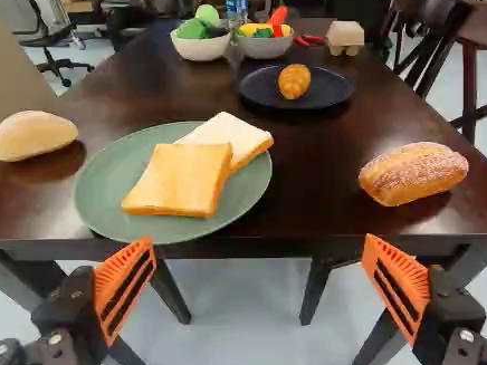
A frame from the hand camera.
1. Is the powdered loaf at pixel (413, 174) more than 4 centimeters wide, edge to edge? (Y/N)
Y
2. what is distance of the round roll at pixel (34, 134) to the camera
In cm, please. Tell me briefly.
Looking through the camera, the round roll at pixel (34, 134) is about 36.8 centimeters away.
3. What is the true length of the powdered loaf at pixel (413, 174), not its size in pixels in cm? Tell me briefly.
Taking its longest dimension, the powdered loaf at pixel (413, 174) measures about 12.7 centimeters.
